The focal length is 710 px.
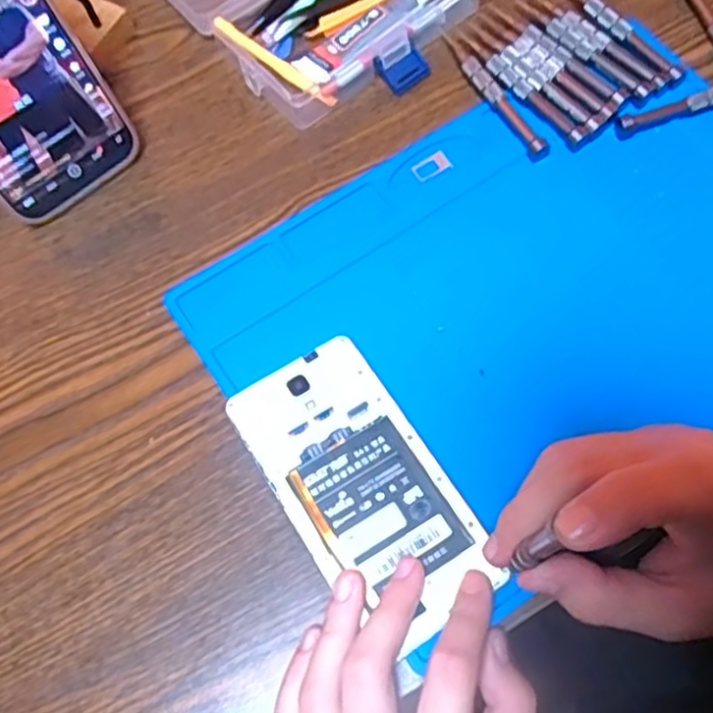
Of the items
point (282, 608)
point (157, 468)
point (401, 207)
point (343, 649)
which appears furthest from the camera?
point (401, 207)

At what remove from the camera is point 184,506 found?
33.5 cm

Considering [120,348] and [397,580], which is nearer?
[397,580]

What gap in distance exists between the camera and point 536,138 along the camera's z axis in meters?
0.393

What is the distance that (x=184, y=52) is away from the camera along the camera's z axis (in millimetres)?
455

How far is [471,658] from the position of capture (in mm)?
261

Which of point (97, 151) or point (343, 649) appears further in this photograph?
point (97, 151)

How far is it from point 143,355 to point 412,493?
6.15 inches

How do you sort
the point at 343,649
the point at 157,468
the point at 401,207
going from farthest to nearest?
the point at 401,207
the point at 157,468
the point at 343,649

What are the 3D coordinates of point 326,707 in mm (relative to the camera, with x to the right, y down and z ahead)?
(-12, 137, 269)

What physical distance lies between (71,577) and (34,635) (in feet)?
0.092

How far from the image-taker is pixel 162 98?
0.444m

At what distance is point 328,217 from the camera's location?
39.2cm

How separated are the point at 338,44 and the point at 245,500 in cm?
27.0

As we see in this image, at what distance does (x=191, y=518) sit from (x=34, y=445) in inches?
3.52

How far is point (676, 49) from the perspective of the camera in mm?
434

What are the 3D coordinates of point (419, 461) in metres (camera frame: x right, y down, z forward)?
(0.030, 0.049, 0.324)

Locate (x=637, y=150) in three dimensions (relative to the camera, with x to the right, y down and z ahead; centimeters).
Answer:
(15.7, -11.3, 39.7)

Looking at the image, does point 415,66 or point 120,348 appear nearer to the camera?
point 120,348

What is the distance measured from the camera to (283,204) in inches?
15.90

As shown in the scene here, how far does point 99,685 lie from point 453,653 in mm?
157

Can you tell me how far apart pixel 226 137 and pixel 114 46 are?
10.3cm

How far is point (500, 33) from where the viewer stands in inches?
17.00
